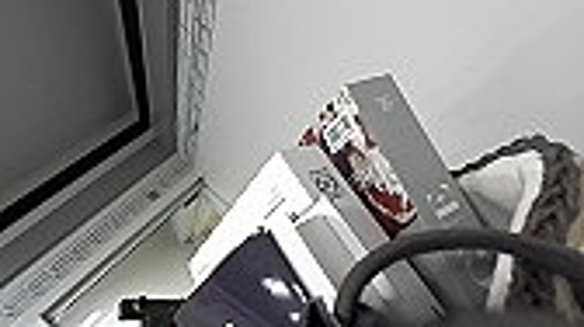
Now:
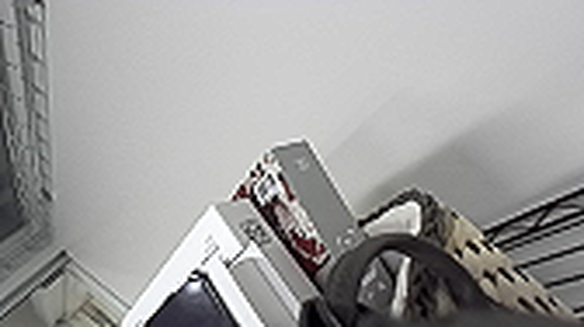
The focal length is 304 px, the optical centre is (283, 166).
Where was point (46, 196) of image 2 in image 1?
[196, 128]
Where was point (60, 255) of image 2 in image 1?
[198, 181]
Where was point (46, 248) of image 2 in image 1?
[188, 174]
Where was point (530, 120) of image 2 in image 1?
out of view
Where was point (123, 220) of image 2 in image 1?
[260, 147]
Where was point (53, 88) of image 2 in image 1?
[215, 26]
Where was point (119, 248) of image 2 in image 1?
[252, 174]
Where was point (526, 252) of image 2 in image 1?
out of view
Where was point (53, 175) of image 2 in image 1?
[204, 109]
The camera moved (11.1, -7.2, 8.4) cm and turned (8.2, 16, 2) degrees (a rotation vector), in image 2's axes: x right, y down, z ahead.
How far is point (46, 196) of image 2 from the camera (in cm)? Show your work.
Match in image 1: (196, 128)
Lens distortion: small
Corrected for the turn = (196, 128) rotated by (-8.2, -16, -2) degrees = (94, 175)
Shift in x = 94 - 46 = 48 px
Pixels from centre = 94 - 283 = -189 px
Depth = (focal length * move right - pixels from centre * move ahead) / shift = (304 * 11.1 - (-189) * 8.4) / 48 = (3374.4 - (-1587.6)) / 48 = 4962 / 48 = 103.4 cm
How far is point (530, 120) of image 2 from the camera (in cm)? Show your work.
Match in image 1: out of view, so can't triangulate
Depth ~ 31.1 cm
